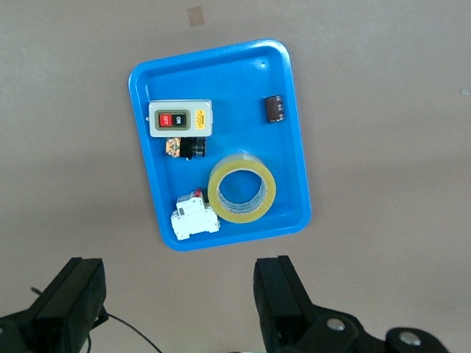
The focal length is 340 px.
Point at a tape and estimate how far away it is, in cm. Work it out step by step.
Location: (249, 211)
Opposite edges: (216, 164), (264, 213)
Size in pixels = sqrt((264 - 216)**2 + (213 - 164)**2) = 69 px
Actual size ~ 11.4 cm
Distance = focal length * actual size / size in pixels = 340 * 11.4 / 69 = 56.2 cm
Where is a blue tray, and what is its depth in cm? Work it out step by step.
Location: (235, 76)
Opposite edges: (205, 50), (237, 241)
Size in pixels = sqrt((237 - 205)**2 + (241 - 50)**2) = 194 px
Actual size ~ 32.9 cm
Distance = focal length * actual size / size in pixels = 340 * 32.9 / 194 = 57.7 cm
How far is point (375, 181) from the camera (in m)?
0.60
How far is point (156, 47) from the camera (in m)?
0.57
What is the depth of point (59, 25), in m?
0.57
